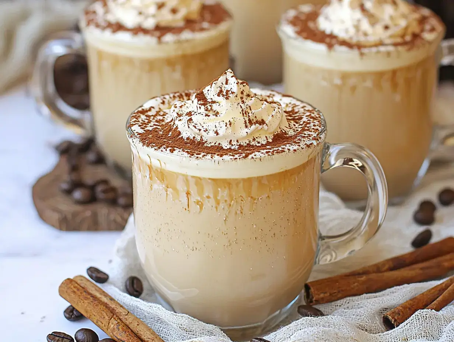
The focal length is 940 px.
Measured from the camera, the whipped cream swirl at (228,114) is 39.4 cm away.
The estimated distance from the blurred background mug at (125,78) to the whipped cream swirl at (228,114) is 14.4 cm.
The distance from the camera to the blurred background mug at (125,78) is 52.3 cm.
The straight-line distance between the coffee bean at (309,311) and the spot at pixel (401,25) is 16.9 cm.
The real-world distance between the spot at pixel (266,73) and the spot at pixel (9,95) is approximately 19.4 cm.
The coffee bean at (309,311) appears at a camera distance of 41.4 cm.
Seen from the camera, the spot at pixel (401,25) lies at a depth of 49.3 cm.
